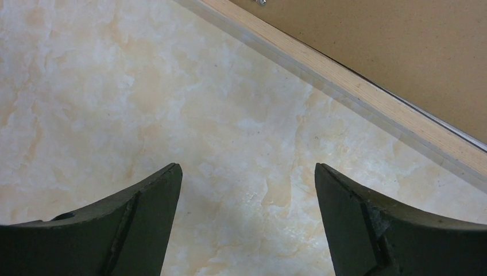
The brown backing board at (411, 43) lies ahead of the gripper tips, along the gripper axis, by 4.8 inches.
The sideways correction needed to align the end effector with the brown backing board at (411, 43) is 5.7 inches to the right.
